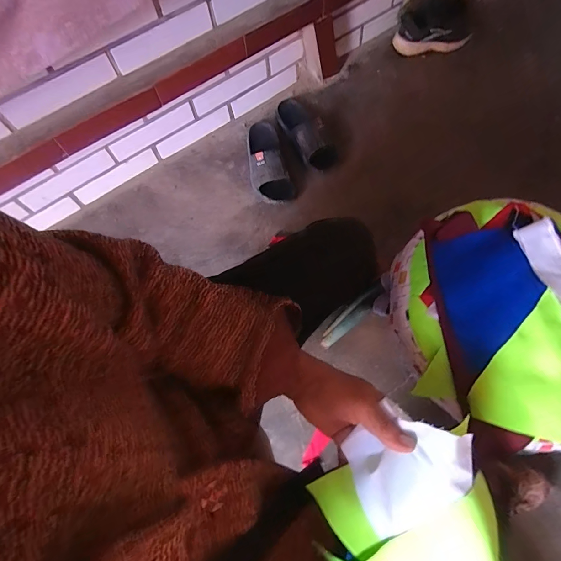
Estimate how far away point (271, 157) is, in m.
0.906
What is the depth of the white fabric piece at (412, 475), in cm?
31.7
